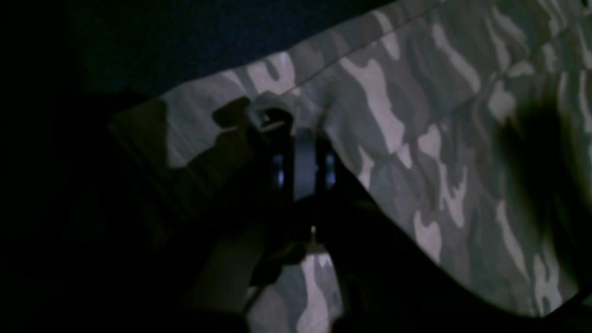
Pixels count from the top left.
From the camera, how far is the spot at pixel column 384, row 9? -> Approximately 0.149 m.
From the camera, how far is the spot at pixel column 511, row 214? -> Approximately 0.176 m.
From the camera, how far is the spot at pixel column 390, row 76? -> Approximately 0.148 m.
From the camera, how far is the spot at pixel column 514, row 110? -> Approximately 0.178 m.
